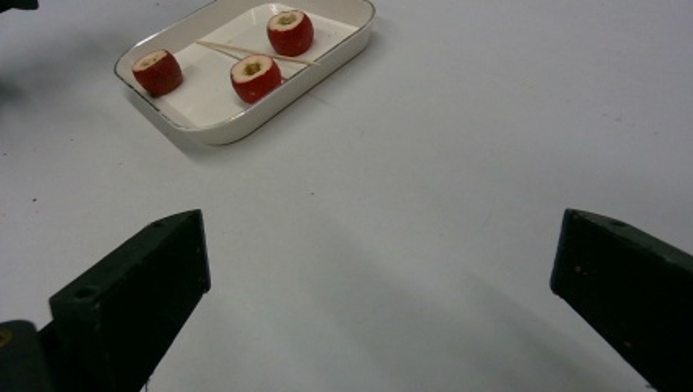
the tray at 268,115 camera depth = 0.202 m
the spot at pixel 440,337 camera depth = 0.117 m
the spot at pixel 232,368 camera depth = 0.124 m
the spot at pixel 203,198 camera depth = 0.179 m
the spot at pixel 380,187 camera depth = 0.161 m
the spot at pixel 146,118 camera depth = 0.236 m
